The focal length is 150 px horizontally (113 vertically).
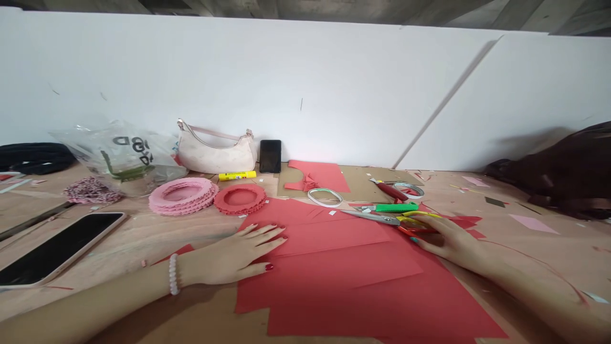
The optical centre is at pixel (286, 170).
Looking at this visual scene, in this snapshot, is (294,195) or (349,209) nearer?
(349,209)

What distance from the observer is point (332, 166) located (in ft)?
1.935

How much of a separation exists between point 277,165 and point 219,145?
237 millimetres

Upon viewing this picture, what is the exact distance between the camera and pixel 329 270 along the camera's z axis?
9.58 inches

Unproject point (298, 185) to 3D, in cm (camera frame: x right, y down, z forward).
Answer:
(3.6, 6.0, 46.0)

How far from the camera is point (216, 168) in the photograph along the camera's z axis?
0.489 metres

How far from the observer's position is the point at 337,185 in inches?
18.89

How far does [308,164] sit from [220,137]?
14.02 inches

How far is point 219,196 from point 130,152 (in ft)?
0.891

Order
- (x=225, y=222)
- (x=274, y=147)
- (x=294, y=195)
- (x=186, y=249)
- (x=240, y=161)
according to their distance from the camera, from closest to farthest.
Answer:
(x=186, y=249), (x=225, y=222), (x=294, y=195), (x=240, y=161), (x=274, y=147)

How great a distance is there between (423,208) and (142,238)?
0.669 meters

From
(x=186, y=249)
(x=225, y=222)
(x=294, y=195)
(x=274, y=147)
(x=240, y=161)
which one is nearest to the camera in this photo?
(x=186, y=249)

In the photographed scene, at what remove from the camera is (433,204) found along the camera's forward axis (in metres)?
0.432

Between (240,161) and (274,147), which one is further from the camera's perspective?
(274,147)

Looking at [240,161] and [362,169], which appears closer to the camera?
[240,161]

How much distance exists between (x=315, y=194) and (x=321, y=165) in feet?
0.697

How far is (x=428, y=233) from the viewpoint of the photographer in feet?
1.049

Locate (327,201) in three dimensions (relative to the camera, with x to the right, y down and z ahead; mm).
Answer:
(109, 111, 406)

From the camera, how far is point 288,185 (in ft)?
1.509

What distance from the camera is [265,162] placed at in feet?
1.782

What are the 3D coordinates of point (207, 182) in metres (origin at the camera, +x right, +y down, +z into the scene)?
(-0.222, 0.045, 0.416)

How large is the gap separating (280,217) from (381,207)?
10.40 inches

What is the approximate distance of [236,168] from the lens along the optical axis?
1.598 ft
